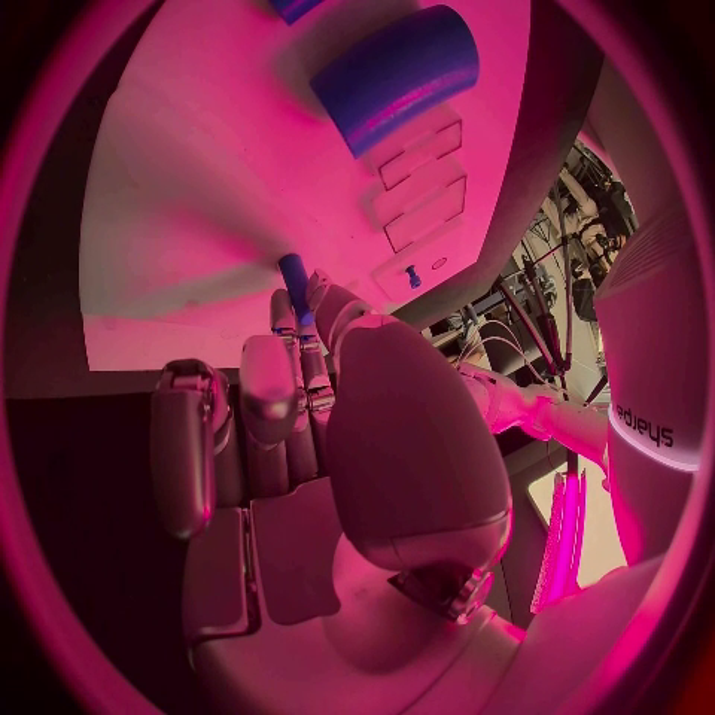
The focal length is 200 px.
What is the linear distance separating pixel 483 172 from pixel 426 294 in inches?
9.27

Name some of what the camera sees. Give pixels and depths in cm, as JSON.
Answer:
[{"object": "board", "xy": [194, 195], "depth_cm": 6.7}]

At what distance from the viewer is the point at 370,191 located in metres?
0.117

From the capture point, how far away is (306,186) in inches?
3.83

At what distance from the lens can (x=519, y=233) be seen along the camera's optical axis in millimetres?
263

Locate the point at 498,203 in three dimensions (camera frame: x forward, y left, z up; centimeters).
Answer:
(17.1, -17.1, 14.4)

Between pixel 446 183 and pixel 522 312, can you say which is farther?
pixel 522 312

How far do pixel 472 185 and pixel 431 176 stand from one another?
0.073m

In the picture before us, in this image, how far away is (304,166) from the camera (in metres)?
0.086

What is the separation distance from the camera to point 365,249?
17.1 cm

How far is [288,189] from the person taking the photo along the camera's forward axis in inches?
3.70

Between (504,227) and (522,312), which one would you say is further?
(522,312)

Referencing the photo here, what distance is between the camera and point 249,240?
0.353ft

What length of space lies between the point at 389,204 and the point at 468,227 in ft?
0.470

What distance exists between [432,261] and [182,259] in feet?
0.838

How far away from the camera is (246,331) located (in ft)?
0.650

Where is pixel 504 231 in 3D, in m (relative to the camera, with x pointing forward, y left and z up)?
(0.239, -0.239, 0.158)

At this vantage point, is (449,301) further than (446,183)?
Yes
